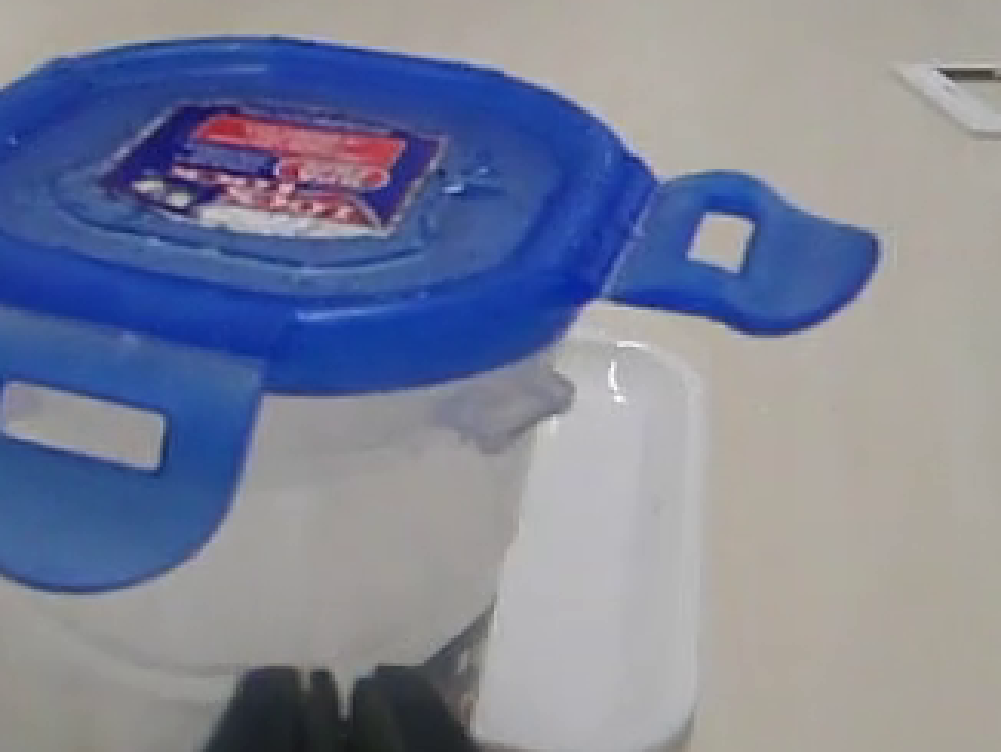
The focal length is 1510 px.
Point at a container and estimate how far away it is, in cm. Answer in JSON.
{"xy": [244, 296], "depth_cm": 15.0}
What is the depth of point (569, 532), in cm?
40.6
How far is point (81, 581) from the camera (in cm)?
15.8
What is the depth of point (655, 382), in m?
0.471
